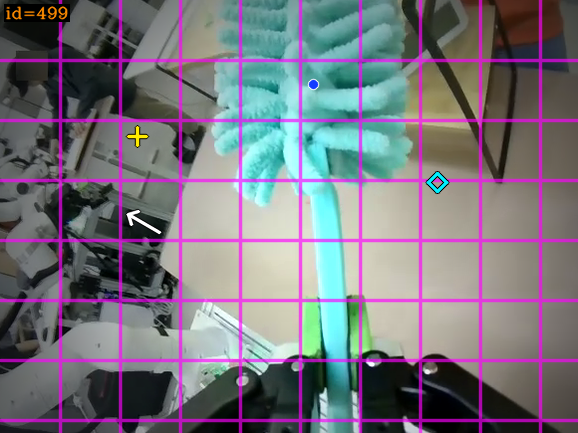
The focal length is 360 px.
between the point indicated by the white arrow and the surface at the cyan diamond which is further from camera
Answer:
the point indicated by the white arrow
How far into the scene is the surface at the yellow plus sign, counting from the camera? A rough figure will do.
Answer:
11 feet
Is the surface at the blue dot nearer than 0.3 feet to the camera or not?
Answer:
no
